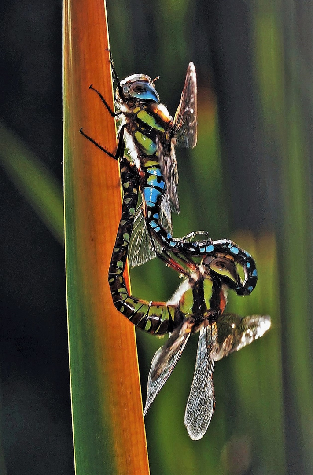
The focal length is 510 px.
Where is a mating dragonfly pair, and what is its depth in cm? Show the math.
Location: (177, 253)
Endpoints: (134, 77), (203, 433)
Apparent span = √((203 - 134)² + (433 - 77)²) = 363 px
Real span ≈ 9.0 cm
Distance from the camera = focal length · real span / apparent span = 510 · 9.0 / 363 = 12.6 cm
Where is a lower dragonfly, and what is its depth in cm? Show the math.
Location: (184, 316)
Endpoints: (122, 160), (209, 422)
Apparent span = √((209 - 122)² + (422 - 160)²) = 276 px
Real span ≈ 6.9 cm
Distance from the camera = focal length · real span / apparent span = 510 · 6.9 / 276 = 12.8 cm
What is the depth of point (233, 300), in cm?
13.0
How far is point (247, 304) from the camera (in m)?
0.131
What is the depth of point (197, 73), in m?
0.129
